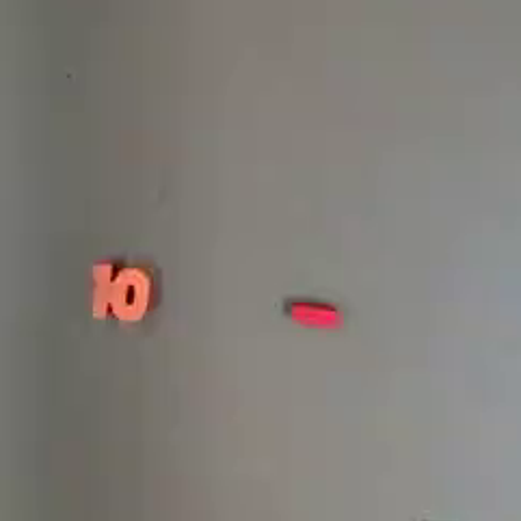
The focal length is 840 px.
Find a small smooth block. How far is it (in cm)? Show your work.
Location: (119, 286)
Opposite edges: (94, 292), (150, 292)
Apparent size = 150 - 94 = 56 px
True size: about 3.9 cm
Distance from the camera = focal length * true size / apparent size = 840 * 3.9 / 56 = 58.5 cm
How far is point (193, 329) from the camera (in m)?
0.589
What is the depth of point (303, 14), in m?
0.559
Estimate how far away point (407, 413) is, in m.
0.596
